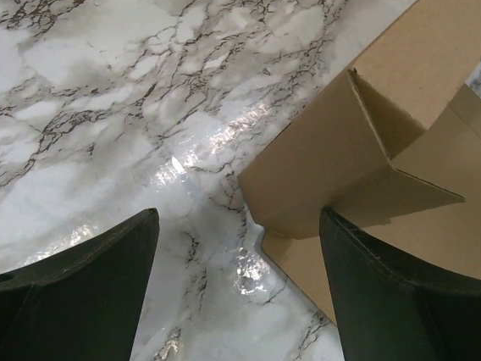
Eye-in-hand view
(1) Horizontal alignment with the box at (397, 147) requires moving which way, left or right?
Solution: right
